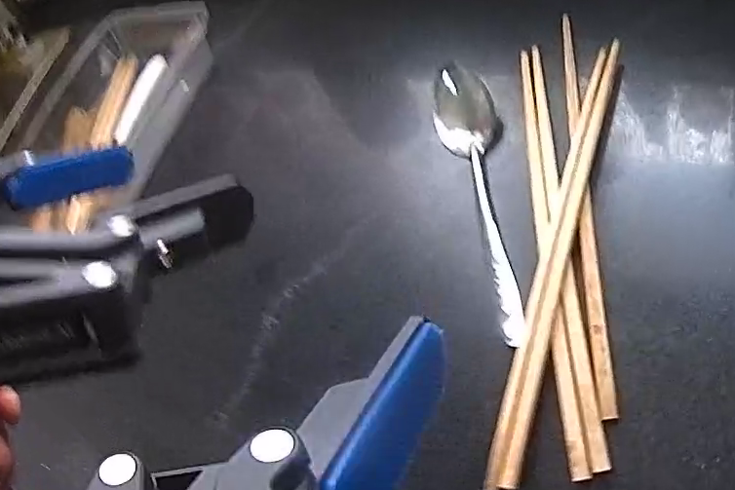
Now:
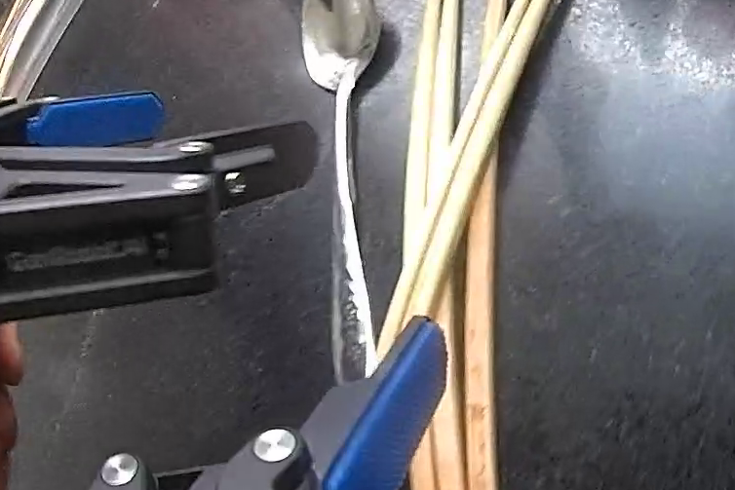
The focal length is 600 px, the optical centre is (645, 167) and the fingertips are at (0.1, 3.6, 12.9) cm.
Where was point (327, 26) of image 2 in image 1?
[458, 111]
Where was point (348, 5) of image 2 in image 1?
[466, 98]
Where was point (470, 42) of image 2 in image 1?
[558, 122]
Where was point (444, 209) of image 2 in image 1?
[559, 239]
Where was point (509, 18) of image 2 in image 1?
[584, 105]
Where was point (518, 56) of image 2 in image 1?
[594, 131]
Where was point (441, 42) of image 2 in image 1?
[540, 121]
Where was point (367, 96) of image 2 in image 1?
[493, 161]
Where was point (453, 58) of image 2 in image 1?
[550, 133]
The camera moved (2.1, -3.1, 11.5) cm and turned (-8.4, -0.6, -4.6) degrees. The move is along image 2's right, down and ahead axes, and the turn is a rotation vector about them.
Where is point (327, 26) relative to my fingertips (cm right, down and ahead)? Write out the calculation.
Match in image 1: (458, 111)
Lens distortion: too large to triangulate
Depth ≈ 19.9 cm
Right of the camera ≈ -12.0 cm
Down from the camera ≈ -5.3 cm
From the fingertips = (right, down, depth) − fingertips = (-12.0, -5.3, 19.9) − (0.1, 3.6, 12.9) = (-12.1, -8.9, 7.0) cm
Would the fingertips close on that exact spot? no
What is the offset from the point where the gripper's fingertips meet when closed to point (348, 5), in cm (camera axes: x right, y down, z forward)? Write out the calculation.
Match in image 1: (466, 98)
Lens distortion: too large to triangulate
Depth ≈ 19.8 cm
Right of the camera ≈ -11.1 cm
Down from the camera ≈ -6.1 cm
From the fingertips = (right, down, depth) − fingertips = (-11.1, -6.1, 19.8) − (0.1, 3.6, 12.9) = (-11.2, -9.7, 6.9) cm
Would the fingertips close on that exact spot? no
